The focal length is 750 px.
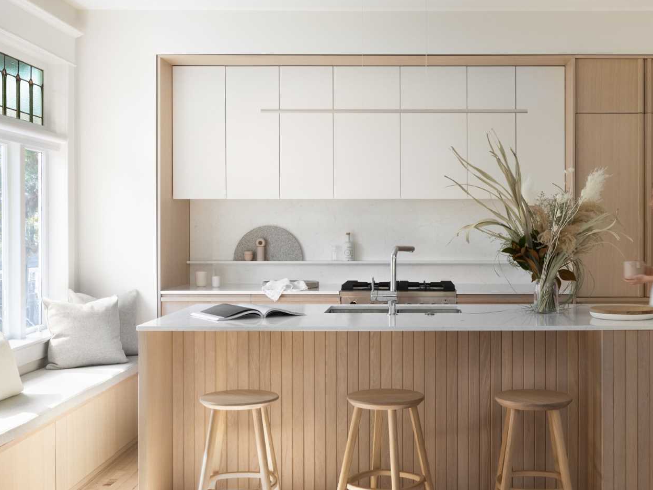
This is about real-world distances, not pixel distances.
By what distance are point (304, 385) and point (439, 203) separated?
8.69 ft

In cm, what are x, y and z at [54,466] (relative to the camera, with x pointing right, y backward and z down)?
(-126, -361, 103)

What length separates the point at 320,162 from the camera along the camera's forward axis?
5.29 m

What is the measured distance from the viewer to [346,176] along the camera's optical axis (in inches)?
208

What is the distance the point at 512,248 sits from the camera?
3.35 m

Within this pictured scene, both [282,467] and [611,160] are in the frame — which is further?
[611,160]

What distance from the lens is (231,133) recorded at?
5.34 m

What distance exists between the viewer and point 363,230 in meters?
5.76

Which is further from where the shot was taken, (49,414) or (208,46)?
(208,46)

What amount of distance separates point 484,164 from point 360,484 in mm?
2603

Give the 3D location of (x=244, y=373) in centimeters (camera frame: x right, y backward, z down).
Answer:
(-37, -343, 58)

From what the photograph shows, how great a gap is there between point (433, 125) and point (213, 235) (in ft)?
6.16

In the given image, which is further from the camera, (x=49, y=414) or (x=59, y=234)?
(x=59, y=234)

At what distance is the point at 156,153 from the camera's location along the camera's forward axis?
512 centimetres

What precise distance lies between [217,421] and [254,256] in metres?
2.74

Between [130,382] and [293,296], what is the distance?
116cm

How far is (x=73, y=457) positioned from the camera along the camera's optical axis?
3833 millimetres

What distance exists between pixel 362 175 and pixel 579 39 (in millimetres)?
1731

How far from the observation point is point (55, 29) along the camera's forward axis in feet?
16.0

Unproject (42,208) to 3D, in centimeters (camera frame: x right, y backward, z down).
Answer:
(-182, -497, -23)

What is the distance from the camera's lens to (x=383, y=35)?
16.5ft
